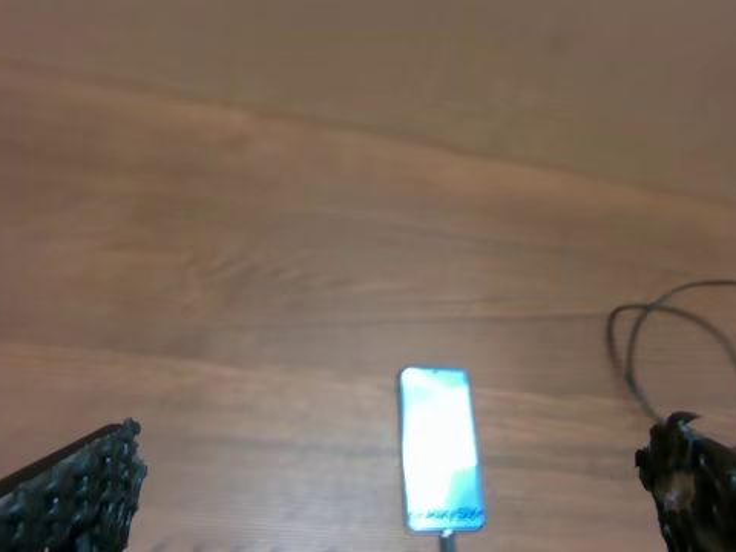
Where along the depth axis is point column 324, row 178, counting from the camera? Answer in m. 0.660
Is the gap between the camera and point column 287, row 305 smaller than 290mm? No
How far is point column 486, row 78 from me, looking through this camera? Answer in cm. 65.4
